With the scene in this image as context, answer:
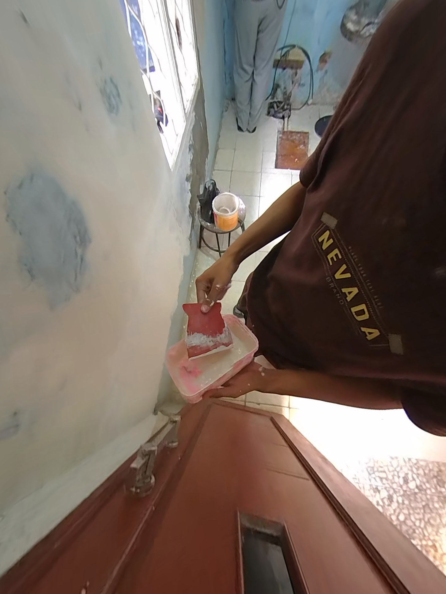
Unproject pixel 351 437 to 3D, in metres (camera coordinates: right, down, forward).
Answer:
(0.871, 0.955, 1.354)

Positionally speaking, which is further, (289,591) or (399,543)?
(399,543)

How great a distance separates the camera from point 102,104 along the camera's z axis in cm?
51.7

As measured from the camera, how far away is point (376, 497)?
1.200 meters

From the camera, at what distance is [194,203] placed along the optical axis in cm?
176.0

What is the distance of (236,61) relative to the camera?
6.230ft

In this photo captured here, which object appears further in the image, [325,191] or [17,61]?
[17,61]

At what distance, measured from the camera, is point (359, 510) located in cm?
45.5

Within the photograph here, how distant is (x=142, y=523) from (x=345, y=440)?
1.541 meters

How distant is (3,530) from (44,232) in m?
0.569

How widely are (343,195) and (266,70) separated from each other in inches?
102.90

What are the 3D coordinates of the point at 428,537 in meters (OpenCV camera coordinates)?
(1.158, 1.356, 1.121)

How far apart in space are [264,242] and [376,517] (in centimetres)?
65.5

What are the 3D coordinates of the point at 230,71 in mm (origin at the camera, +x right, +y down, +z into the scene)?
(73, -2102, 1853)

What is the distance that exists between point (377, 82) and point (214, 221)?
3.780 feet

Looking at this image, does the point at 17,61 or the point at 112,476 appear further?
the point at 17,61

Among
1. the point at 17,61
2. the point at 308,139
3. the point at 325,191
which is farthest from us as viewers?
the point at 308,139

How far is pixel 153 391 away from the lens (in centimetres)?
113.1

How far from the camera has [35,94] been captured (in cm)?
49.4

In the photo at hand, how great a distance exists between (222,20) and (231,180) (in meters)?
1.145

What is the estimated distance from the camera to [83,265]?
521 mm

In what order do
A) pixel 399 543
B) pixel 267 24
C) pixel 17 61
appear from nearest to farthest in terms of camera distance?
pixel 399 543
pixel 17 61
pixel 267 24

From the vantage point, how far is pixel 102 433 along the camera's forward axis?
74.2cm
